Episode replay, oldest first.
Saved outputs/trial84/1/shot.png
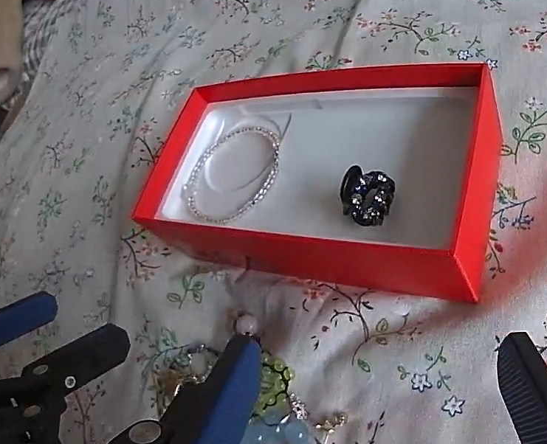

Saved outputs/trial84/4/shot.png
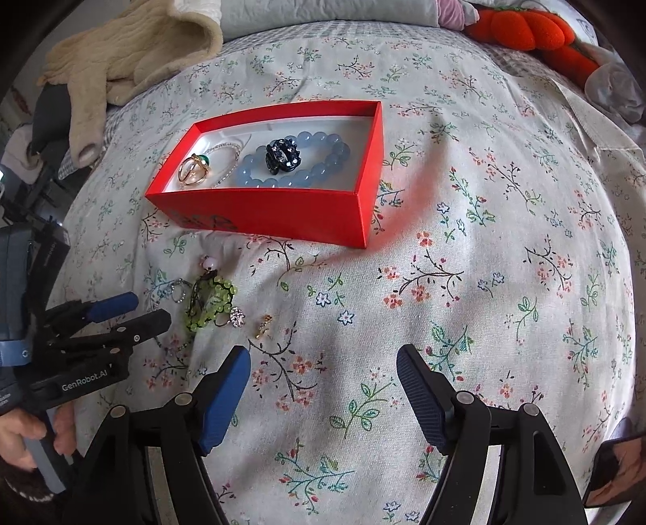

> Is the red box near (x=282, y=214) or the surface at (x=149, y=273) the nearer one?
the red box near (x=282, y=214)
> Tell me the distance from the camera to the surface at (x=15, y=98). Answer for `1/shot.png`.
approx. 79.1 cm
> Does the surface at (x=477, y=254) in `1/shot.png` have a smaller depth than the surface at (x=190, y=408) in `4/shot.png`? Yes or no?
no
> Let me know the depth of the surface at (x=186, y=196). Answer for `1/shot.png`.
approx. 26.4 cm
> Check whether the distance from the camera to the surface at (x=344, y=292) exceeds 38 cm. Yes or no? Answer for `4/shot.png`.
no
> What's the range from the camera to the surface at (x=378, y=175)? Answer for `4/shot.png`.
approx. 16.7 cm
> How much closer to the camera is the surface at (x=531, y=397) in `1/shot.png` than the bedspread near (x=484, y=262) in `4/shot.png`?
6.8 cm
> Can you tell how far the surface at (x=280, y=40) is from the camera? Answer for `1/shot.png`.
approx. 36.3 cm
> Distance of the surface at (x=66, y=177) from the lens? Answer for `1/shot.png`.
approx. 40.8 cm
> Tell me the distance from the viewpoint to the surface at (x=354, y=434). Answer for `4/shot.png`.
approx. 12.2 cm
